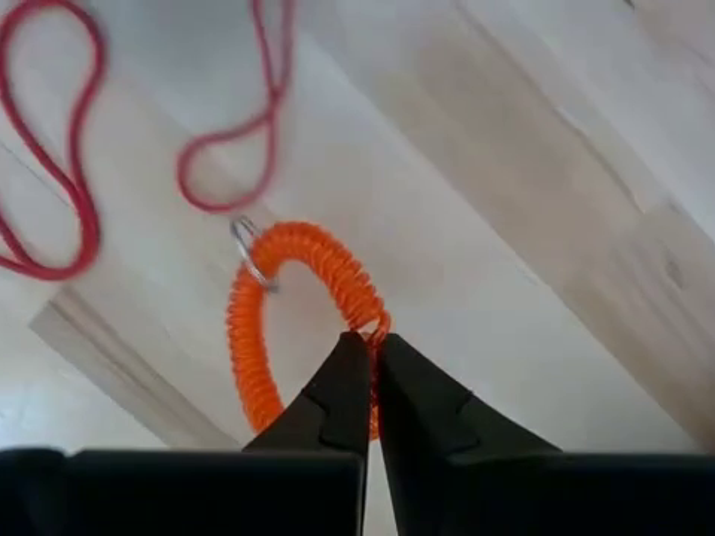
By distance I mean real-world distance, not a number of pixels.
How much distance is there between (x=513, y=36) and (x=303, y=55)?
59 mm

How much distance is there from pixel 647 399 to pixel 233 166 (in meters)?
0.151

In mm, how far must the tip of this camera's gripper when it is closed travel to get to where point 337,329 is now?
47

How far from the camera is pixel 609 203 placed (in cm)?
14.7

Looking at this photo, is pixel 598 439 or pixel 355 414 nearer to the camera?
pixel 355 414

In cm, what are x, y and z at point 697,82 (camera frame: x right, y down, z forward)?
(9.4, -5.1, 14.0)

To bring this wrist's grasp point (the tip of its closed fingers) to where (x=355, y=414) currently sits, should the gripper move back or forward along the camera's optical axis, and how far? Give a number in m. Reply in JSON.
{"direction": "back", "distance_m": 0.042}

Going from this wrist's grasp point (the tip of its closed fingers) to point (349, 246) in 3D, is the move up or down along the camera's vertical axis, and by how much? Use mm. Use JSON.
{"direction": "up", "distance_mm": 26}

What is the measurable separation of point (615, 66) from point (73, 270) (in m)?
0.174

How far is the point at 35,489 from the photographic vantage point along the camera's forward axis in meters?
0.034

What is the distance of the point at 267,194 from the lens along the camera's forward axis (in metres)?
0.146

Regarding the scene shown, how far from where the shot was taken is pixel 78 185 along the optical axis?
0.144 m

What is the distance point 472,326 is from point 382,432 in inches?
2.88

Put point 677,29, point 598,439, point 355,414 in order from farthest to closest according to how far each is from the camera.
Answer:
point 598,439 > point 677,29 > point 355,414

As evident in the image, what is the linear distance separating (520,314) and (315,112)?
89 mm

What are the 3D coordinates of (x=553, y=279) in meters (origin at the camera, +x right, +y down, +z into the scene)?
(0.060, 0.003, 0.152)

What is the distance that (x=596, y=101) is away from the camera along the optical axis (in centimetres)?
14.1

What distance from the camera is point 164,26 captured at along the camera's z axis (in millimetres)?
135

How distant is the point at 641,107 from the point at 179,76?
5.21 inches

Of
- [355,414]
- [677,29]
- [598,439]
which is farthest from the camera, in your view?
[598,439]

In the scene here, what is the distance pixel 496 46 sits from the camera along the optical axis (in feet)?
0.450

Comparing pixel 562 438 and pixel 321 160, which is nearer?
pixel 321 160

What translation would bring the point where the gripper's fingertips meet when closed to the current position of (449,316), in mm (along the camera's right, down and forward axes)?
(25, -4, 46)

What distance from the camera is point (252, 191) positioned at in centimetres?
14.6

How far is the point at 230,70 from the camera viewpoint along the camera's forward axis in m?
0.138

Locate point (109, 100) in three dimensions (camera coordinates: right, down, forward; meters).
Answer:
(-0.074, -0.050, 0.139)
